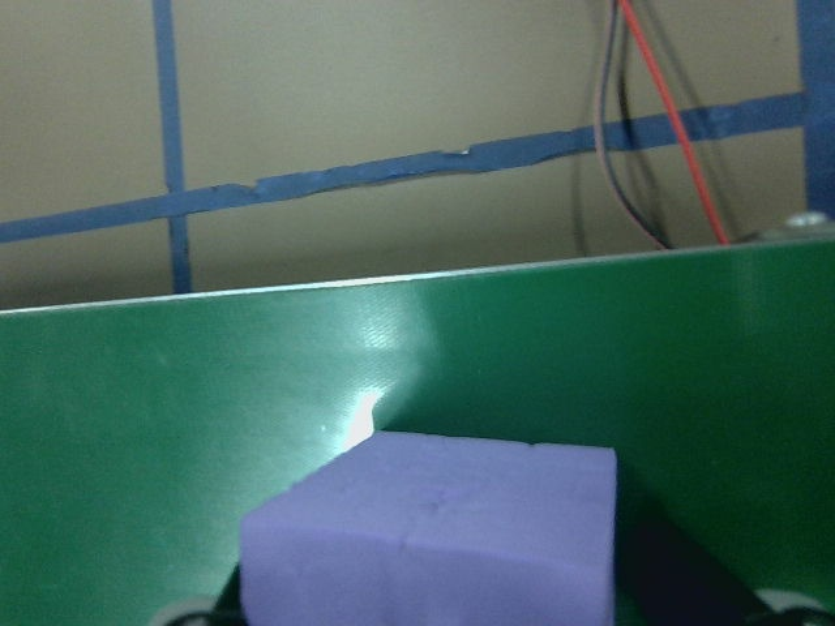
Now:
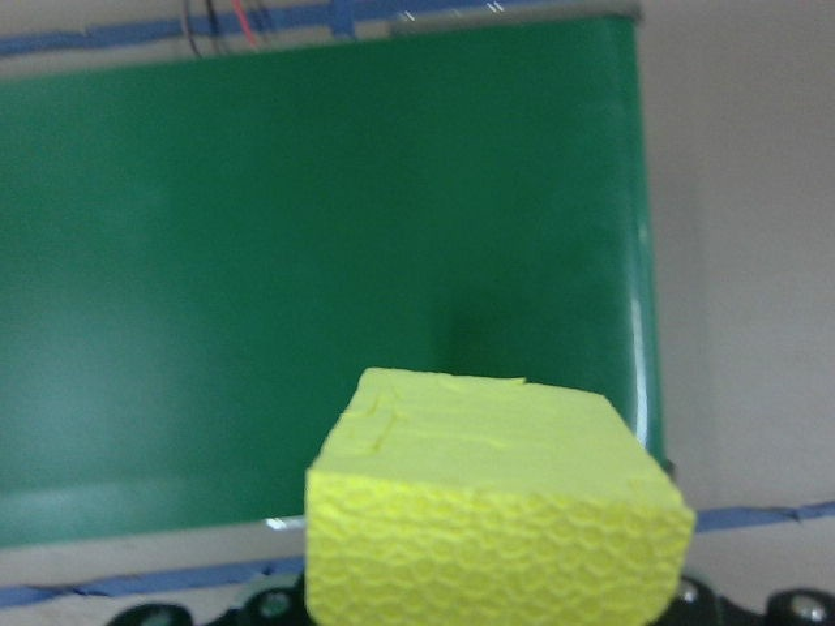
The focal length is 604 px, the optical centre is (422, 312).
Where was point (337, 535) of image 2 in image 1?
moved
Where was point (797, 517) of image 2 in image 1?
out of view
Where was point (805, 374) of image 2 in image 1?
out of view
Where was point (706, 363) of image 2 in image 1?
out of view
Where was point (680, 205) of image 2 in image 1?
out of view
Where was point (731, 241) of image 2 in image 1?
out of view
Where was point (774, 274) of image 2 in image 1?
out of view
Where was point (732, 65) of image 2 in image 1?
out of view
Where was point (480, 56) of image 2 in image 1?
out of view
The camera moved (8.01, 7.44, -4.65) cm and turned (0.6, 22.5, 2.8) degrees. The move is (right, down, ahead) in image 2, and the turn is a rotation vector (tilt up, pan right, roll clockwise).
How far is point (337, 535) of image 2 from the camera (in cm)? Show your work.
Same point in image 1: it moved, so can't triangulate
Estimated depth ≈ 9.9 cm
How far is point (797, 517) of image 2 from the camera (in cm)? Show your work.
Same point in image 1: out of view, so can't triangulate
Estimated depth ≈ 27.0 cm
